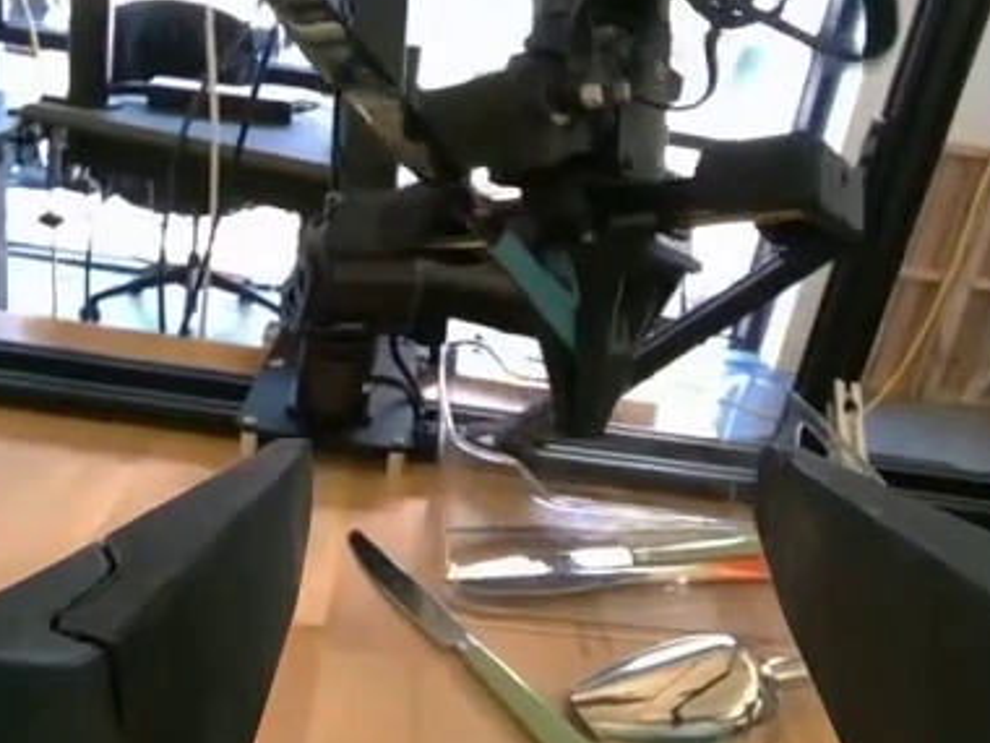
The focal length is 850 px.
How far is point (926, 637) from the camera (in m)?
0.074
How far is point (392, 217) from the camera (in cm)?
57.9
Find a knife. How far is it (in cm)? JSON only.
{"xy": [402, 585], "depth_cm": 49.2}
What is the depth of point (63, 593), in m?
0.065
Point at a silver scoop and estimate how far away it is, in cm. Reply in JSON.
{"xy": [681, 702], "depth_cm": 42.8}
